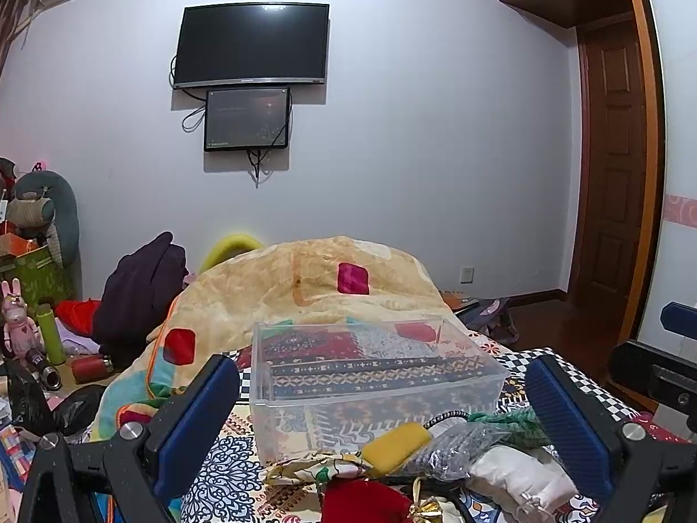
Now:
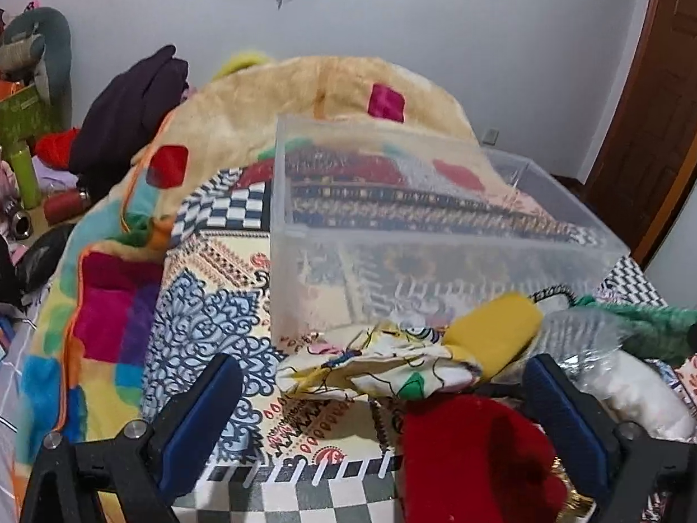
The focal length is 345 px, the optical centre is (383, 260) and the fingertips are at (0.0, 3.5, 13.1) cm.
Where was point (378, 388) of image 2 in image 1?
[307, 476]
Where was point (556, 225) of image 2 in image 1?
[486, 361]
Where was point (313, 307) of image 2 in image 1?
[286, 444]
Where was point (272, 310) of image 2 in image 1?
[258, 446]
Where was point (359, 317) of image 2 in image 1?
[313, 448]
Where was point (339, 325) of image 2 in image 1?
[298, 452]
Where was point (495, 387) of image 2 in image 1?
[390, 478]
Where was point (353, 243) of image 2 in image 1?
[313, 405]
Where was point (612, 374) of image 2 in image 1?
[487, 463]
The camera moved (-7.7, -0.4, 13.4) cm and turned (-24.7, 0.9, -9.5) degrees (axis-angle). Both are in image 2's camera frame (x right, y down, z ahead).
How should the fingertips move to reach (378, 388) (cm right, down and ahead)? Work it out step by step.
Same point in image 1: (307, 476)
Lens distortion: too large to triangulate
Depth by eye: about 12.7 cm
Right of the camera: about -0.2 cm
Down from the camera: about 5.0 cm
From the fingertips = (right, down, depth) - fingertips = (-0.2, 5.0, 12.7) - (0.0, 3.5, 13.1) = (-0.2, 1.5, -0.4) cm
Between the fingers? maybe
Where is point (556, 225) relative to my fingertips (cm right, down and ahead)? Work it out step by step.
Same point in image 1: (486, 361)
Lens distortion: too large to triangulate
Depth by eye: about 30.1 cm
Right of the camera: about 16.7 cm
Down from the camera: about -3.3 cm
From the fingertips = (right, down, depth) - fingertips = (16.7, -3.3, 30.1) - (0.0, 3.5, 13.1) = (16.7, -6.8, 17.0) cm
Between the fingers? no
